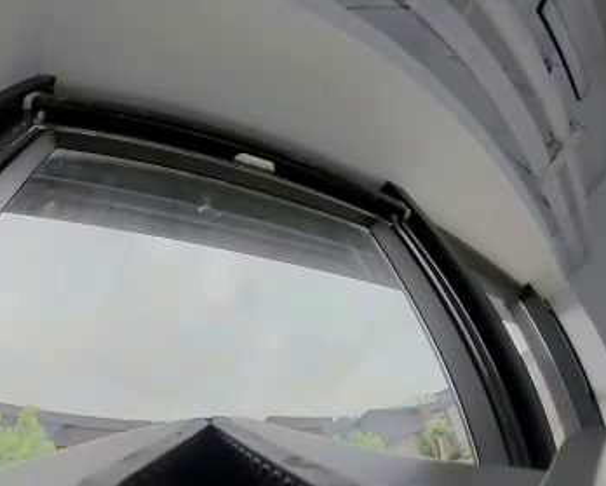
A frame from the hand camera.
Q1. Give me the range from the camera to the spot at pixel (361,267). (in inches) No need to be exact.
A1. 24 inches.

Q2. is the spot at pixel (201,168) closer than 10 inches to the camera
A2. No.

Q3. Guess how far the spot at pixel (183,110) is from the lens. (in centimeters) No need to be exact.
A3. 50 centimeters.

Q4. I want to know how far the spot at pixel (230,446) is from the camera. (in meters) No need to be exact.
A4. 0.08 meters.

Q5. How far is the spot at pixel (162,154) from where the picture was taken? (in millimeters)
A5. 453 millimeters.

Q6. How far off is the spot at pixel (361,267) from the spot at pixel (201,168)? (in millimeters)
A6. 406 millimeters.

